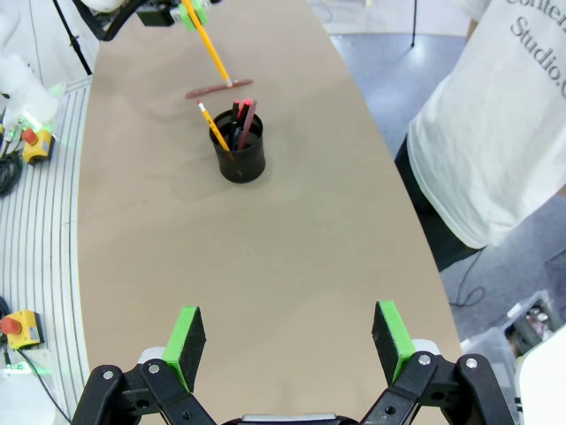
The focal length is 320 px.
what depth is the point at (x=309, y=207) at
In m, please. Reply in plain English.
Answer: Looking through the camera, the point at (x=309, y=207) is about 0.533 m away.
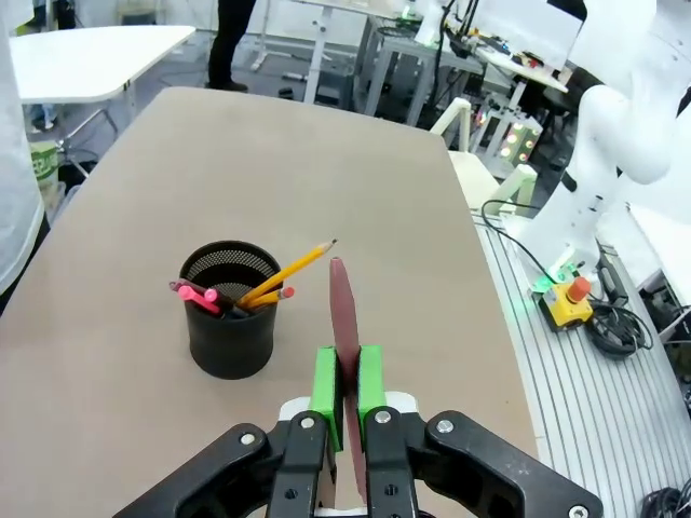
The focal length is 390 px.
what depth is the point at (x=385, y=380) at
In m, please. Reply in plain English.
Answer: Looking through the camera, the point at (x=385, y=380) is about 0.386 m away.
